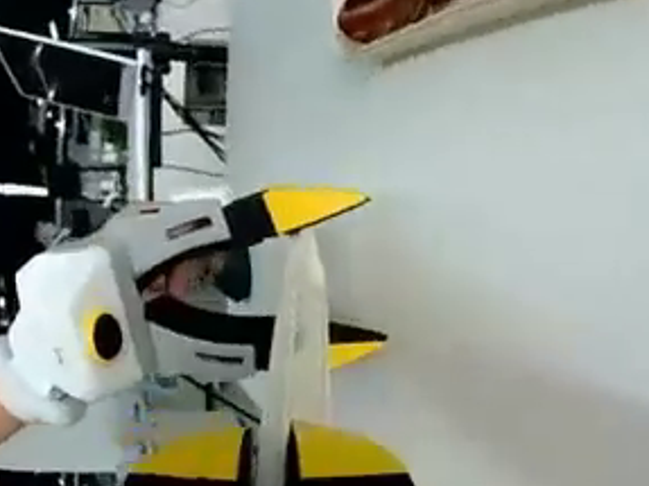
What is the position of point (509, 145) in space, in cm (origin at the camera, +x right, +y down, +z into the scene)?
(7.6, -3.8, 18.1)

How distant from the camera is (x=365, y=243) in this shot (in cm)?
29.3

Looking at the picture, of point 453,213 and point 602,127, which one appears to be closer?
point 602,127

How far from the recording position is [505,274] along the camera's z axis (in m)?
0.19

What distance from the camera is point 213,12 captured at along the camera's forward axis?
1800 millimetres

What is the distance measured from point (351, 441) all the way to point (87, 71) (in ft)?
2.43

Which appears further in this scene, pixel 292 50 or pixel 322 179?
pixel 292 50

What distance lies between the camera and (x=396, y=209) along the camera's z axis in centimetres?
26.1

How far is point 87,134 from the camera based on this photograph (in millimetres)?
3995

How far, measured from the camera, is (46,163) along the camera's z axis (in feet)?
12.65

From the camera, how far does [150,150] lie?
62.4 centimetres

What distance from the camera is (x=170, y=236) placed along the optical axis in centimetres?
23.1

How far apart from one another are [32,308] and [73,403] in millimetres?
53

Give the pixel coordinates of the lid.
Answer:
(290, 385)

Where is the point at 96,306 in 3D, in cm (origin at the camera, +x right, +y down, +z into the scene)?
(-9.9, 2.9, 19.3)

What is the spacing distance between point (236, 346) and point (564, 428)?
0.17 m

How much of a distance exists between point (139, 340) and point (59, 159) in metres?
4.46

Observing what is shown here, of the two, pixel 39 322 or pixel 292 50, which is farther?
pixel 292 50
